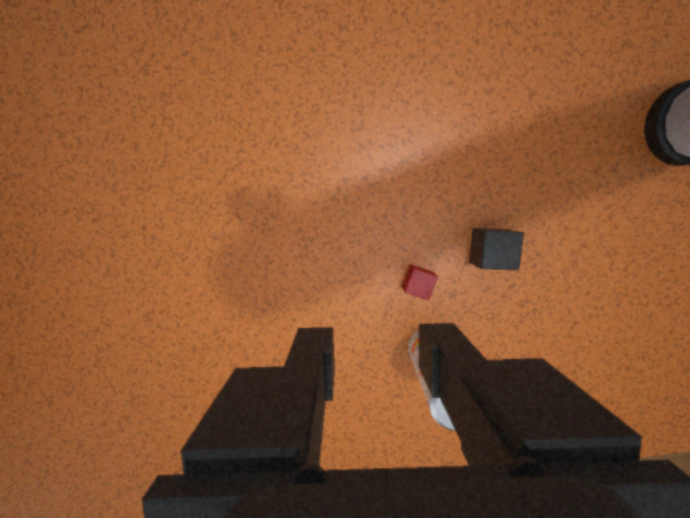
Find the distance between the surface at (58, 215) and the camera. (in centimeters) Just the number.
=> 42.4
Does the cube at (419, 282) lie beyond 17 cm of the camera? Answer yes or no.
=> yes
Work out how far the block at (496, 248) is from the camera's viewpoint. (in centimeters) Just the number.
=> 37.6
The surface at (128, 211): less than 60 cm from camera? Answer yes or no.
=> yes
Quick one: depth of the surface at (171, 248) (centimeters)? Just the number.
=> 42.7
